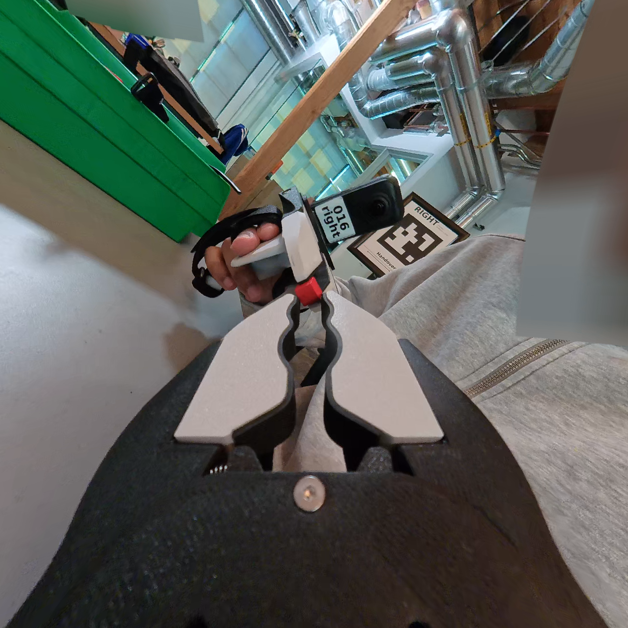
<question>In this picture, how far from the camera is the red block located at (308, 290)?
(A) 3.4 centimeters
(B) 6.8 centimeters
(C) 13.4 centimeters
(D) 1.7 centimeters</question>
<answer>C</answer>
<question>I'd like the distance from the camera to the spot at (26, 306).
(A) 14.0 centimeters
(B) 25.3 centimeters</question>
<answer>A</answer>
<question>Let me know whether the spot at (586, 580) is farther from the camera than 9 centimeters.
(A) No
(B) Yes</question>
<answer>B</answer>
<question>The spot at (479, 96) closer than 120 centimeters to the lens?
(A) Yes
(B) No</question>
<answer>B</answer>
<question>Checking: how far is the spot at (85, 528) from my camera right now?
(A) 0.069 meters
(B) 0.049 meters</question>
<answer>B</answer>
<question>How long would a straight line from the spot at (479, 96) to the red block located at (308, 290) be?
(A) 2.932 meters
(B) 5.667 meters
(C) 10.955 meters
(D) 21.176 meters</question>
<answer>A</answer>
